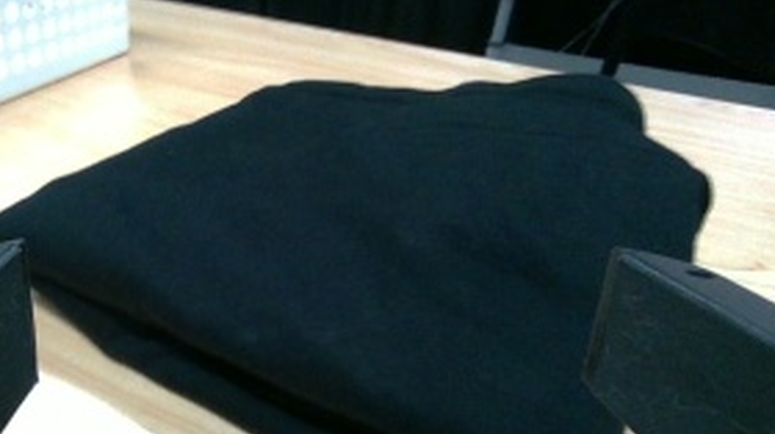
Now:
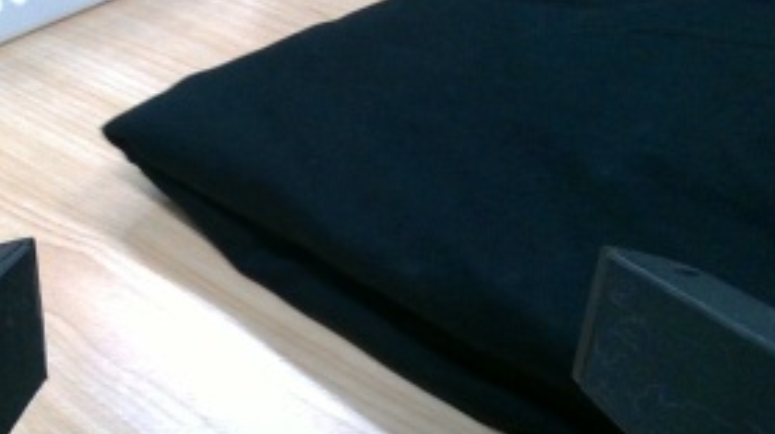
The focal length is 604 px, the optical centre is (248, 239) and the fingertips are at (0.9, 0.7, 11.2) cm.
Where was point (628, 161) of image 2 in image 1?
[430, 231]
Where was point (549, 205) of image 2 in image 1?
[364, 273]
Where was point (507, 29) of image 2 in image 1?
[340, 124]
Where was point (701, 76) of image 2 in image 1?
[489, 157]
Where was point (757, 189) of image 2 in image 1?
[530, 247]
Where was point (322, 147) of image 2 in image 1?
[174, 236]
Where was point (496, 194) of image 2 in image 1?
[321, 267]
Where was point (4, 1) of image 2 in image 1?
out of view
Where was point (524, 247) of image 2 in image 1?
[342, 310]
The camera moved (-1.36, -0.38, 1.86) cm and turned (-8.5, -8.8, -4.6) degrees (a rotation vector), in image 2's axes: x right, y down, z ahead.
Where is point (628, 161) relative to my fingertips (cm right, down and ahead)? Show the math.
Same point in image 1: (430, 231)
Lens distortion: small
Without the rotation = (430, 231) rotated by (8.5, 8.8, 4.6) degrees = (544, 157)
Disparity in x = 544 - 628 = -84 px
Pixels from centre = 544 - 248 = 296 px
Depth = (focal length * move right - pixels from centre * move ahead) / disparity = (604 * (-1.36) - 296 * 1.86) / (-84) = (-821.44 - 550.56) / (-84) = -1372 / (-84) = 16.3 cm
Right of the camera = (x - centre x) * depth / focal length = (628 - 248) * 16.3 / 604 = 10.3 cm
Down from the camera = (y - centre y) * depth / focal length = (161 - 239) * 16.3 / 604 = -2.1 cm
Offset = (right, down, depth) - fingertips = (10.3, -2.1, 16.3) - (0.9, 0.7, 11.2) = (9.4, -2.8, 5.1) cm
Between the fingers? no
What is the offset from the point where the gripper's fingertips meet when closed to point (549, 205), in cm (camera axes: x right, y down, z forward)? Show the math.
Same point in image 1: (364, 273)
Lens distortion: small
Without the rotation = (364, 273) rotated by (8.5, 8.8, 4.6) degrees = (465, 196)
Disparity in x = 465 - 549 = -84 px
Pixels from centre = 465 - 248 = 217 px
Depth = (focal length * move right - pixels from centre * move ahead) / disparity = (604 * (-1.36) - 217 * 1.86) / (-84) = (-821.44 - 403.62) / (-84) = -1225.06 / (-84) = 14.6 cm
Right of the camera = (x - centre x) * depth / focal length = (549 - 248) * 14.6 / 604 = 7.3 cm
Down from the camera = (y - centre y) * depth / focal length = (205 - 239) * 14.6 / 604 = -0.8 cm
Offset = (right, down, depth) - fingertips = (7.3, -0.8, 14.6) - (0.9, 0.7, 11.2) = (6.4, -1.5, 3.4) cm
Between the fingers? no
